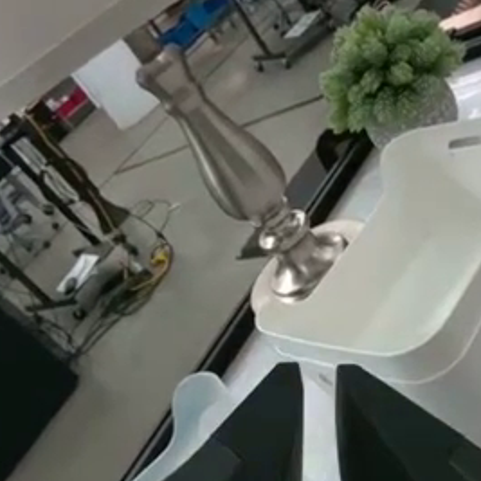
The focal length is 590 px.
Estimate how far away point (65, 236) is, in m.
3.90
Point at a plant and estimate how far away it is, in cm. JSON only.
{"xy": [395, 58], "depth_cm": 54.3}
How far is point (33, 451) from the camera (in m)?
2.69
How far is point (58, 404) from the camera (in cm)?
284.9
